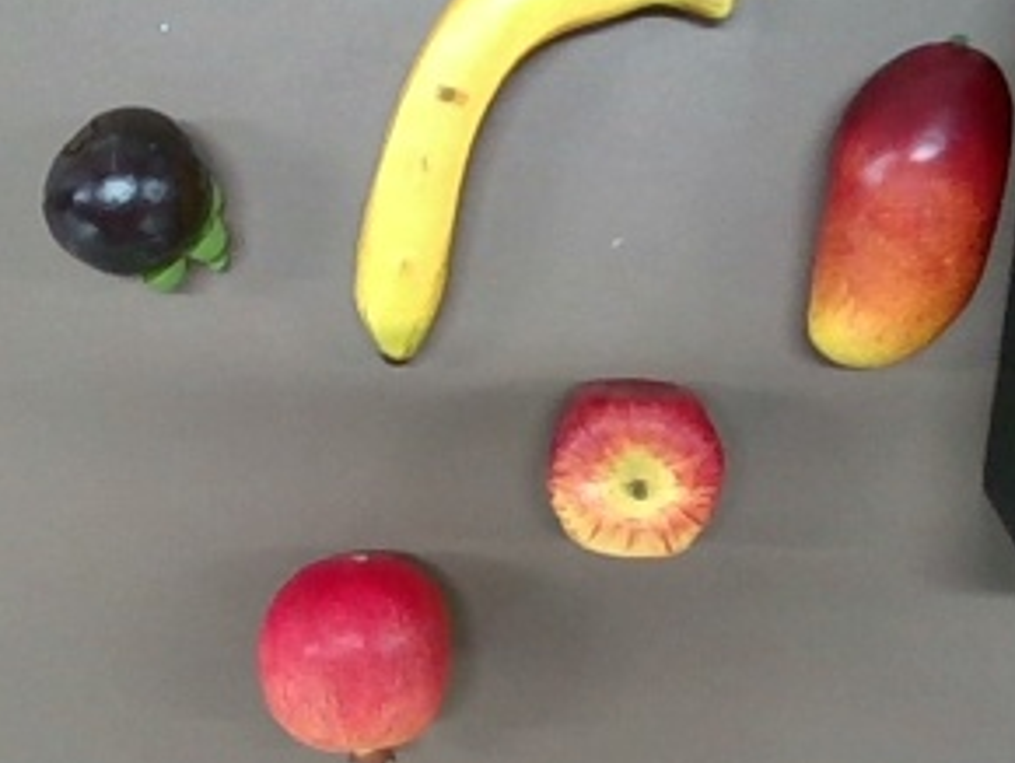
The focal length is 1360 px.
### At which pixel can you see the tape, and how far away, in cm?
I don't see the tape anywhere in the frame.

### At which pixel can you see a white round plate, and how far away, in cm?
I can't answer that: there isn't a white round plate in the photo.

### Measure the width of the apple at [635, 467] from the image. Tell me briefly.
It measures about 6.4 cm.

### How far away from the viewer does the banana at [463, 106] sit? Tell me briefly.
49.4 cm.

